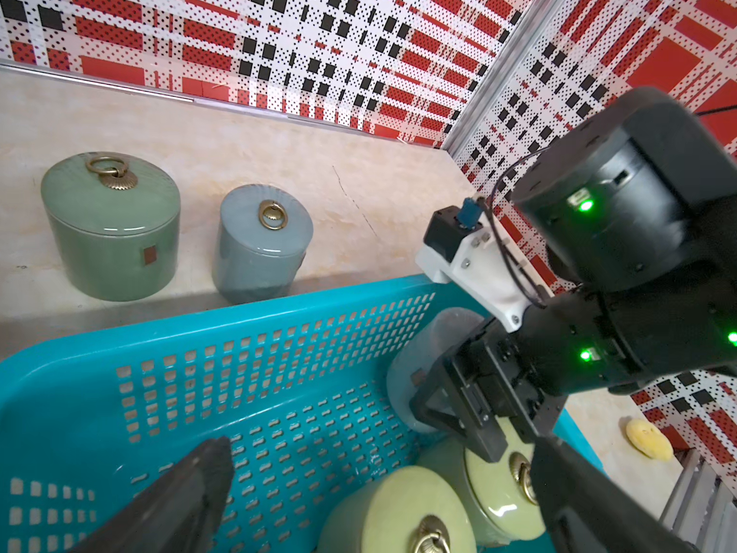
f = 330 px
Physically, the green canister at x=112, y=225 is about eleven centimetres in length.
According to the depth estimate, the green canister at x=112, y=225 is twenty-two centimetres from the camera.
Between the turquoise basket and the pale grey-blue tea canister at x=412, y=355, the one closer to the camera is the turquoise basket.
